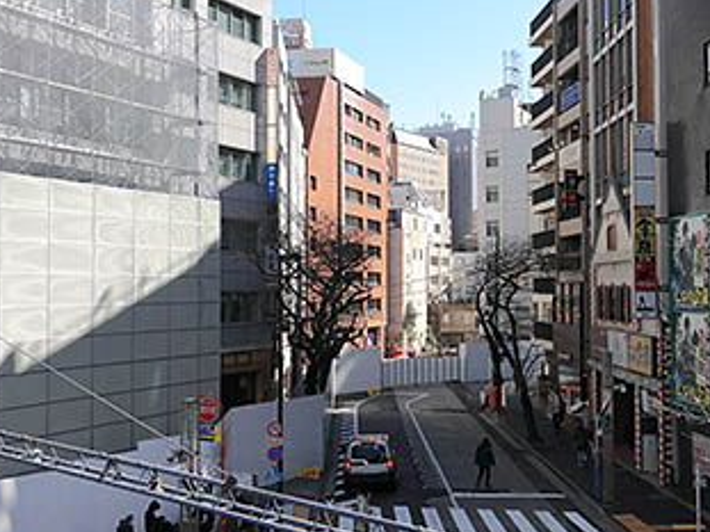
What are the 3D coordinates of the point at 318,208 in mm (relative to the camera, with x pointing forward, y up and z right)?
(73152, 4289, -2732)

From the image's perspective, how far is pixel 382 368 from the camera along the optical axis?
238 feet

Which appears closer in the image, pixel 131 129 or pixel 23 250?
pixel 23 250

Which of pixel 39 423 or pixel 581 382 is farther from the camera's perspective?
pixel 581 382

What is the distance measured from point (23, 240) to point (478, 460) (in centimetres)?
1734

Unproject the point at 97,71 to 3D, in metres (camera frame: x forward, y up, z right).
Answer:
(26.94, 5.38, -7.14)

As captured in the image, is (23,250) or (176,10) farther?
(176,10)

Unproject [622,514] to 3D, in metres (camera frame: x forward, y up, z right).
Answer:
(29.42, -7.40, 7.96)

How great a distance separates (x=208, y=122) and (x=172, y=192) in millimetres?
3130

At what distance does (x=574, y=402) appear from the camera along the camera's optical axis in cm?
5235

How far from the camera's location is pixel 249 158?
41.6m

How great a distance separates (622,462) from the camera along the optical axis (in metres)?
39.4

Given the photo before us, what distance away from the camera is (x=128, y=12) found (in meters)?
28.4

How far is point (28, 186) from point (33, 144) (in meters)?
1.29

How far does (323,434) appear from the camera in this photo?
38740 mm

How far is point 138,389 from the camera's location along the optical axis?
28.0 meters

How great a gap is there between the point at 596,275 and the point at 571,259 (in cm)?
861

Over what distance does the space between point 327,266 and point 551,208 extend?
1711 cm

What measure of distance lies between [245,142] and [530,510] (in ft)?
62.8

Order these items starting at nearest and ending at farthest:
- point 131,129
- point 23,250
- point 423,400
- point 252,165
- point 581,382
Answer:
point 23,250, point 131,129, point 252,165, point 581,382, point 423,400

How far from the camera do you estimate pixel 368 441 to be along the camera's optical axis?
34.0 m

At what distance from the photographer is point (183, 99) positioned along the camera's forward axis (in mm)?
30739

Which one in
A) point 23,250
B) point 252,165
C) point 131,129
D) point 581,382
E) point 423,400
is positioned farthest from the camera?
point 423,400
